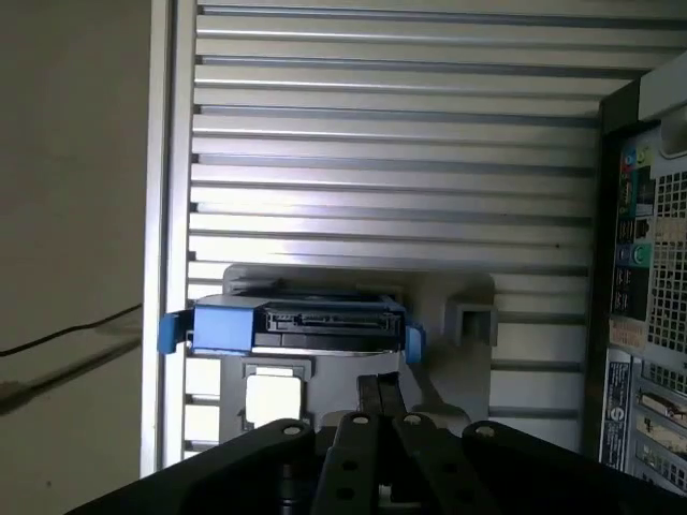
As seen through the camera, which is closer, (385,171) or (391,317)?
(391,317)

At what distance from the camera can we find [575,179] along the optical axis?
0.337 meters

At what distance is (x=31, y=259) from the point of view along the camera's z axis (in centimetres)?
120.1

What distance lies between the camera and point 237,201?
345 mm

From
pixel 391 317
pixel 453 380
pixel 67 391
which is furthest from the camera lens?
pixel 67 391

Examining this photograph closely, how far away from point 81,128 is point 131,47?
0.874ft

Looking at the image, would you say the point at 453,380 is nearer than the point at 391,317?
No

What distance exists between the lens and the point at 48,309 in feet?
3.915

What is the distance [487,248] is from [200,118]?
10.06 inches

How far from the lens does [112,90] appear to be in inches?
46.38

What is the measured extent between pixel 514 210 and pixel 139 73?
119.5 cm

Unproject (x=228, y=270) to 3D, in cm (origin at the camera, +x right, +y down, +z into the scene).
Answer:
(-9.2, 0.6, 33.9)

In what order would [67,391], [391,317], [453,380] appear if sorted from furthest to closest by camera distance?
[67,391] → [453,380] → [391,317]

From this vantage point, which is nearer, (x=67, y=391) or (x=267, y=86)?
(x=267, y=86)

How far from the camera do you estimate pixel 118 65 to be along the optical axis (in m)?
1.175

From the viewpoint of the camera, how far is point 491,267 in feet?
1.116

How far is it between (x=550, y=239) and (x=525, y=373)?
110mm

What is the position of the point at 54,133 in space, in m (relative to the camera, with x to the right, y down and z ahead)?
(-0.822, -0.370, 1.196)

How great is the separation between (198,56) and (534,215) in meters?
0.302

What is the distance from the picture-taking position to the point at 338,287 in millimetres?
338

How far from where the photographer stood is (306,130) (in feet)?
1.123

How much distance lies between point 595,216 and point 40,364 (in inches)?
55.10

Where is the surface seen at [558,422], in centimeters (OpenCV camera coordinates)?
(17.4, 12.8, 34.1)
